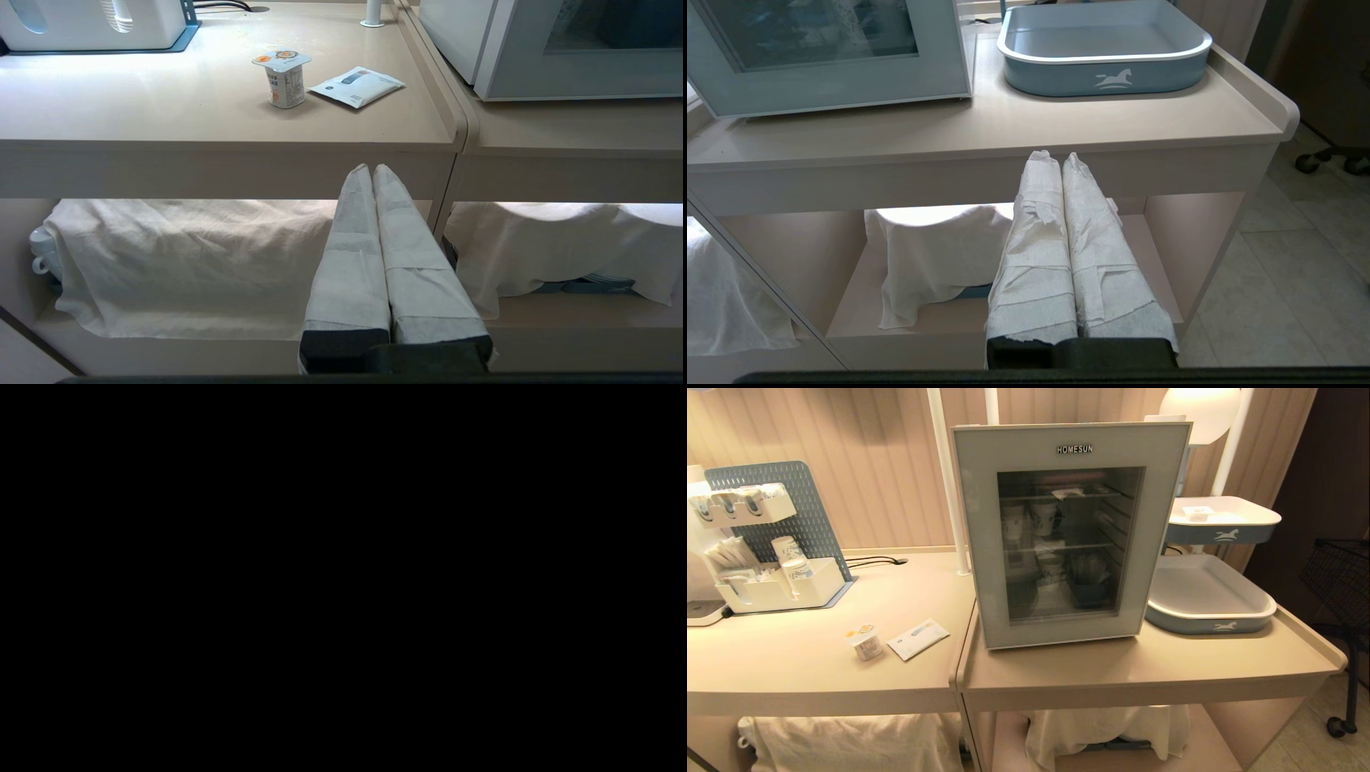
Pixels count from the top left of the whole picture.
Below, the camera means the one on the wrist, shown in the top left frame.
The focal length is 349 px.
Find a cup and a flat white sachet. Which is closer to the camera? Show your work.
Cup: at (283, 80), depth: about 45.5 cm
Flat white sachet: at (356, 84), depth: about 53.2 cm
Depths: 45.5 < 53.2
Closer to the camera: cup
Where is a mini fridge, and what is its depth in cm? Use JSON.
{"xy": [534, 48], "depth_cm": 44.8}
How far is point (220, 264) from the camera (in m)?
0.741
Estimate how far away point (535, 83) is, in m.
0.481
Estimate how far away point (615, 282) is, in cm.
82.6
